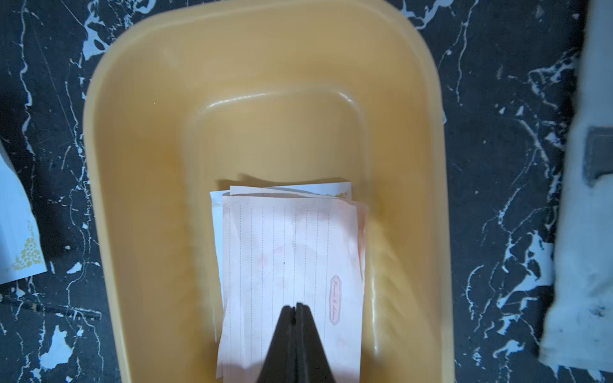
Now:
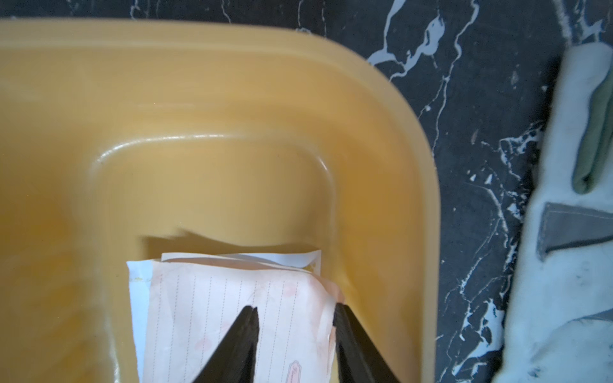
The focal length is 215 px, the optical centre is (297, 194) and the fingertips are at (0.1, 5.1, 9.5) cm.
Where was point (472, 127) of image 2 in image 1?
[497, 63]
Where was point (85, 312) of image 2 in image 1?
[187, 228]
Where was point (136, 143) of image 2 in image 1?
[218, 104]
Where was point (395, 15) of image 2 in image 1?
out of view
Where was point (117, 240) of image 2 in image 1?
[205, 179]
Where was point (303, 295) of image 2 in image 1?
[334, 218]
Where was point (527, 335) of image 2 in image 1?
[581, 265]
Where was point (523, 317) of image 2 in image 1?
[573, 244]
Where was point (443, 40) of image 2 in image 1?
out of view
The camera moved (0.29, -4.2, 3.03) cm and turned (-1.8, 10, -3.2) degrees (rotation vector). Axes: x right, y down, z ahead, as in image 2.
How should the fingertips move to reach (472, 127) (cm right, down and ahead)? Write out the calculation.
Same point in image 1: (497, 63)
Lens distortion: small, but non-square pixels can throw off triangulation
Depth by eye ≈ 13.6 cm
Right of the camera ≈ 11.2 cm
Down from the camera ≈ -4.0 cm
From the fingertips = (right, down, depth) − fingertips = (11.2, -4.0, 13.6) − (0.1, 5.1, 9.5) = (11.1, -9.1, 4.1) cm
Is that point where the fingertips would close? no
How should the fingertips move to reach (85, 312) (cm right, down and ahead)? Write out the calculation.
Same point in image 1: (187, 228)
Lens distortion: small
With the camera's turn undone = (187, 228) rotated by (1.8, -10, 3.2) degrees = (133, 217)
Shift in y = 217 − 312 = -95 px
Pixels from centre = 217 − 194 = 23 px
Depth = (focal length × move down − pixels from centre × move ahead) / shift = (215 × (-4.2) − 23 × 3.03) / (-95) = (-903 − 69.69) / (-95) = -972.69 / (-95) = 10.2 cm
Right of the camera ≈ -10.1 cm
Down from the camera ≈ 5.3 cm
From the fingertips = (right, down, depth) − fingertips = (-10.1, 5.3, 10.2) − (0.1, 5.1, 9.5) = (-10.2, 0.2, 0.7) cm
Is that point where the fingertips would close? no
